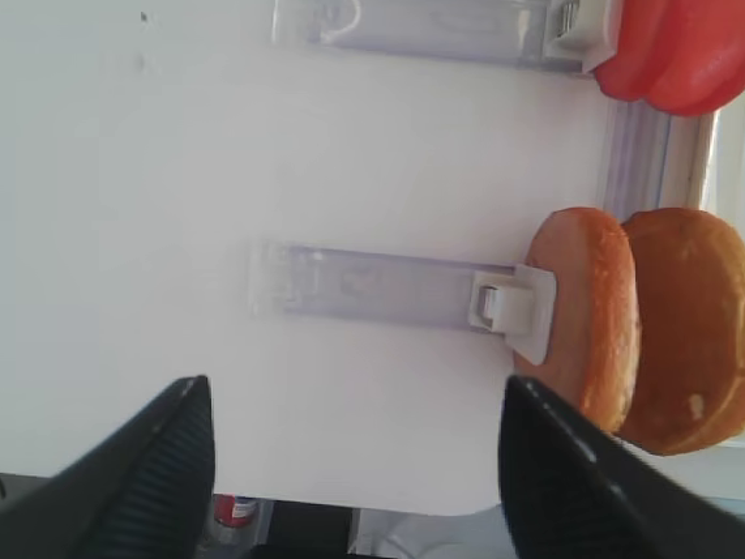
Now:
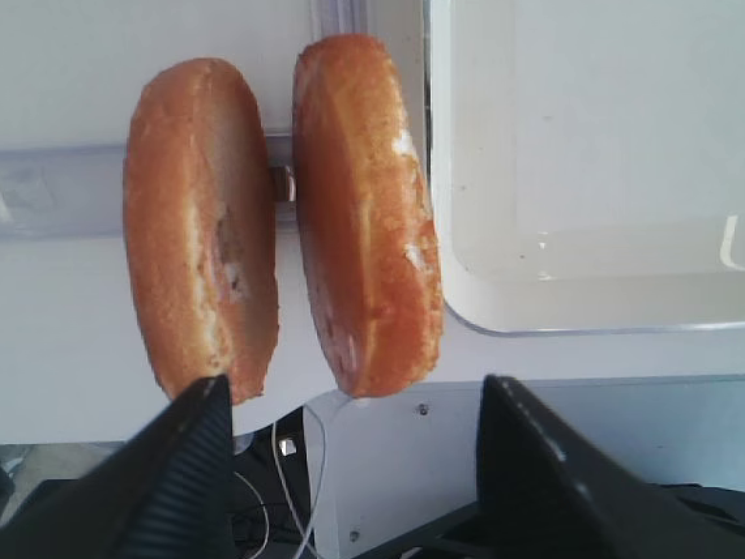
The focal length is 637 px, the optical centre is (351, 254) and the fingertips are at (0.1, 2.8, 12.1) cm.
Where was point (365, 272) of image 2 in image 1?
[737, 344]
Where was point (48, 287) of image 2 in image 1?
[357, 360]
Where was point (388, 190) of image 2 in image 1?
out of view
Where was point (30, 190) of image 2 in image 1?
[363, 282]
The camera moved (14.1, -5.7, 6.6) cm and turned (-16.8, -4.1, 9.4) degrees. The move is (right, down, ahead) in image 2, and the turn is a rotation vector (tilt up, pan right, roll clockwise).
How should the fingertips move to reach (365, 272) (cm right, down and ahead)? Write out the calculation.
In image 1: (737, 344)
Lens distortion: small
Without the rotation = (737, 344) rotated by (16.8, 4.1, -9.4) degrees = (804, 83)
Shift in x = 804 - 365 = 439 px
Pixels from centre = 804 - 351 = 453 px
Depth = (focal length · move right - pixels from centre · move ahead) / shift = (637 · 14.1 - 453 · 6.6) / 439 = (8981.7 - 2989.8) / 439 = 5991.9 / 439 = 13.6 cm
Right of the camera = (x - centre x) · depth / focal length = (365 - 351) · 13.6 / 637 = 0.3 cm
Down from the camera = (y - centre y) · depth / focal length = (272 - 254) · 13.6 / 637 = 0.4 cm
Offset = (right, down, depth) - fingertips = (0.3, 0.4, 13.6) - (0.1, 2.8, 12.1) = (0.2, -2.4, 1.5) cm
Would the fingertips close on that exact spot? no
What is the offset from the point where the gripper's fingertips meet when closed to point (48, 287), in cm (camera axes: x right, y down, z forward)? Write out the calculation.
In image 1: (357, 360)
Lens distortion: small
Without the rotation = (357, 360) rotated by (16.8, 4.1, -9.4) degrees = (405, 166)
Shift in x = 405 - 48 = 357 px
Pixels from centre = 405 - 351 = 54 px
Depth = (focal length · move right - pixels from centre · move ahead) / shift = (637 · 14.1 - 54 · 6.6) / 357 = (8981.7 - 356.4) / 357 = 8625.3 / 357 = 24.2 cm
Right of the camera ≈ -11.3 cm
Down from the camera ≈ 1.2 cm
Offset = (right, down, depth) - fingertips = (-11.3, 1.2, 24.2) - (0.1, 2.8, 12.1) = (-11.4, -1.6, 12.1) cm
Would the fingertips close on that exact spot? no
